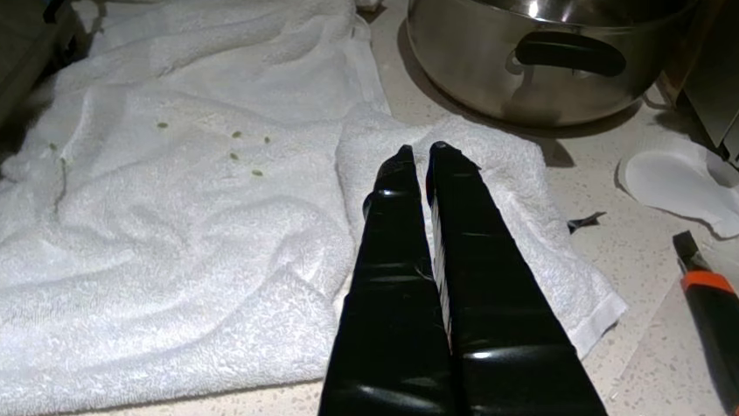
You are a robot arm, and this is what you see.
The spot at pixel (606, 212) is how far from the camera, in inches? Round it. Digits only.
17
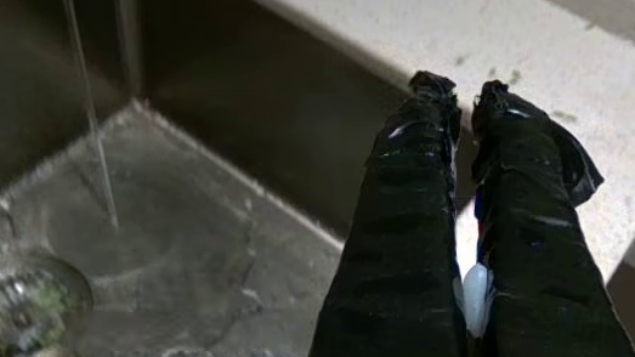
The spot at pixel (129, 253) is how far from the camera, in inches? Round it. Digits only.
29
